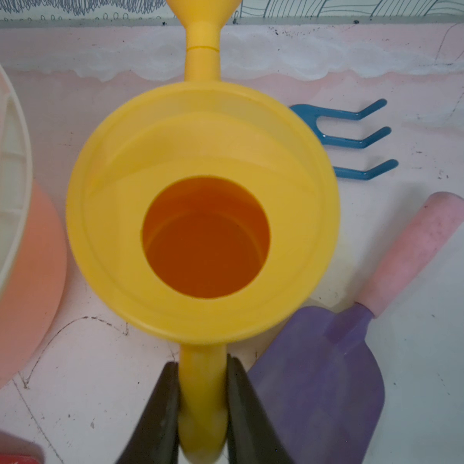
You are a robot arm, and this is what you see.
Question: The yellow handle at (204, 411) is the destination. Which way should the pink handle at (444, 211) be pushed: left or right?
Answer: left

Question: The yellow handle at (204, 411) won't move. To reach it, does the pink handle at (444, 211) go up or down in the image?
Answer: down

Question: The pink handle at (444, 211) is the goal; which way does the yellow handle at (204, 411) move relative to the camera: farther or closer?
Answer: farther

